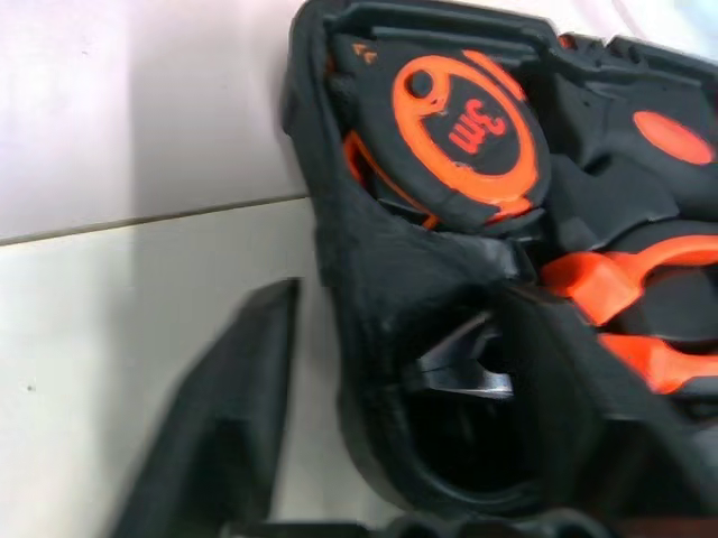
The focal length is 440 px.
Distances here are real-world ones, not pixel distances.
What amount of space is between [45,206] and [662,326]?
6.08 inches

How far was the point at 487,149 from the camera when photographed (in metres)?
0.110

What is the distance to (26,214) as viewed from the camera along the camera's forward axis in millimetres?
100

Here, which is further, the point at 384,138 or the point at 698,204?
the point at 698,204

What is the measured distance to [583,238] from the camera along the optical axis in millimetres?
111

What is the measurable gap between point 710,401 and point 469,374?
0.064 metres

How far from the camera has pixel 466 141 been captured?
109 mm

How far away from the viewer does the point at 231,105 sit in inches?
4.98

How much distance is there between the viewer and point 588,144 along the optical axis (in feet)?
0.402

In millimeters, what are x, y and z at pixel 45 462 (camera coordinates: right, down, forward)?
(-62, 38, 87)

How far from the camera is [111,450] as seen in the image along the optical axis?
0.091m

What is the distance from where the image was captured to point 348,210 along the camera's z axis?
0.318 ft

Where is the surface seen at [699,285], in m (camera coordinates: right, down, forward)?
(0.094, 0.004, 0.118)

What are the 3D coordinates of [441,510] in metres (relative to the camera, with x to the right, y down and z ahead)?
(0.017, 0.046, 0.084)

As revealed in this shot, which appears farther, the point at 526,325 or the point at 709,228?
the point at 709,228

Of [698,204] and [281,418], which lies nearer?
[281,418]

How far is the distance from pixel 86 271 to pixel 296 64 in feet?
0.233

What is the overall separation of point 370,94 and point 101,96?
2.85 inches

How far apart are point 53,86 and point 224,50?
4.7cm

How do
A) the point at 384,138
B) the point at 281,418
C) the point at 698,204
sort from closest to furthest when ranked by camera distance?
1. the point at 281,418
2. the point at 384,138
3. the point at 698,204

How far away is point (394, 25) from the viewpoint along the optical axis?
0.119 m

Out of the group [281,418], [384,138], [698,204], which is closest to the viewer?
[281,418]

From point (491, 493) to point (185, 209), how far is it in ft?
0.317
